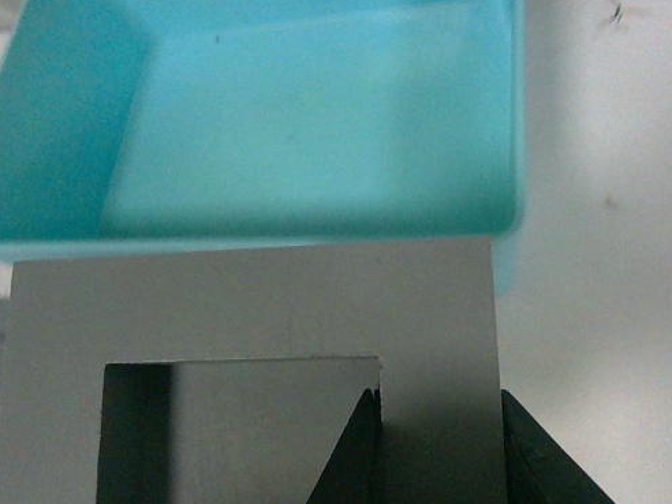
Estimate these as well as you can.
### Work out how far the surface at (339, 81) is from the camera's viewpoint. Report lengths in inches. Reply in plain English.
From where the picture was taken, the surface at (339, 81) is about 15.8 inches away.

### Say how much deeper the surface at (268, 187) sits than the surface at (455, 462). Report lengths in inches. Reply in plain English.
Measured from the camera, the surface at (268, 187) sits behind the surface at (455, 462) by 11.9 inches.

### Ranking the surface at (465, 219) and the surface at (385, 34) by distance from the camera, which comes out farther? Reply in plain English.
Between the surface at (385, 34) and the surface at (465, 219), the one that lies farther from the camera is the surface at (385, 34).

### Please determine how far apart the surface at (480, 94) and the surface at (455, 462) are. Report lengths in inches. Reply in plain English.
In the real scene, the surface at (480, 94) and the surface at (455, 462) are separated by 12.6 inches, point to point.

